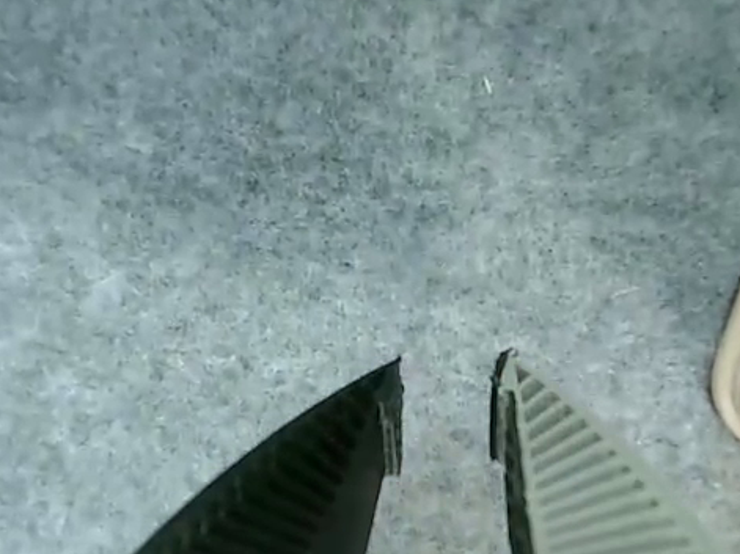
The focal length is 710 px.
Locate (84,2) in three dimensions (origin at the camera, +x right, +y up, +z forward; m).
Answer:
(-0.050, 0.048, 0.129)

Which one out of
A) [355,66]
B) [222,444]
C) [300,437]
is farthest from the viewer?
[222,444]

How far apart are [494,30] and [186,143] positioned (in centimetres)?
6.0

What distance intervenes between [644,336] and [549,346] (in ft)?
0.06

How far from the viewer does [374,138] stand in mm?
131

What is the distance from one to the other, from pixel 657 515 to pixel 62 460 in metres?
0.13

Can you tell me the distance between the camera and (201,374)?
150 mm

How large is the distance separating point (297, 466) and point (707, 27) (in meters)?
0.10

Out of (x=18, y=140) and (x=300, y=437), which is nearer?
(x=300, y=437)

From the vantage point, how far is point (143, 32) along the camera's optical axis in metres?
0.13

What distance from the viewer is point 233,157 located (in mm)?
135

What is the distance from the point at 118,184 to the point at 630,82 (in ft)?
0.32

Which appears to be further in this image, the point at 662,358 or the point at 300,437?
the point at 662,358

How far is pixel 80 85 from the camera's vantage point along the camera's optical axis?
0.440 feet

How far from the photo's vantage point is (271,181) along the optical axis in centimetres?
13.6

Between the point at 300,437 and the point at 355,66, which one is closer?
the point at 300,437

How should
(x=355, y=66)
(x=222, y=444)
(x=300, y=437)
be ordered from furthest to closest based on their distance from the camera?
(x=222, y=444)
(x=355, y=66)
(x=300, y=437)

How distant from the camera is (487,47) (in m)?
0.12

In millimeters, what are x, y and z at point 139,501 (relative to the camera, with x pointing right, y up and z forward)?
(-51, -50, 162)

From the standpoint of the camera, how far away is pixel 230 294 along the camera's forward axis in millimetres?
144

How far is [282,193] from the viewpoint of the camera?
13.6 centimetres

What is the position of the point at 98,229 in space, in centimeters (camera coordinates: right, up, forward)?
(-5.3, 0.9, 14.3)
